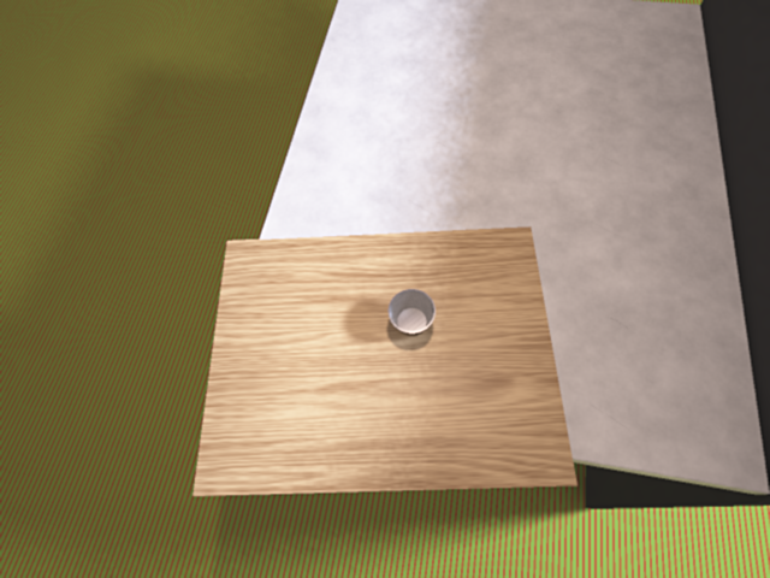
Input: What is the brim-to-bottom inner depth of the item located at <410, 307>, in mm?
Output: 46
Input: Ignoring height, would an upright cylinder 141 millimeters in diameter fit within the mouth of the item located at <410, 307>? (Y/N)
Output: N.
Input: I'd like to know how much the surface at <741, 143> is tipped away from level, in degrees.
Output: 90
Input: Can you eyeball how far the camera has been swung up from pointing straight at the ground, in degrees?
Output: 25
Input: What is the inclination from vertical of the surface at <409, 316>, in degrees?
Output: 88
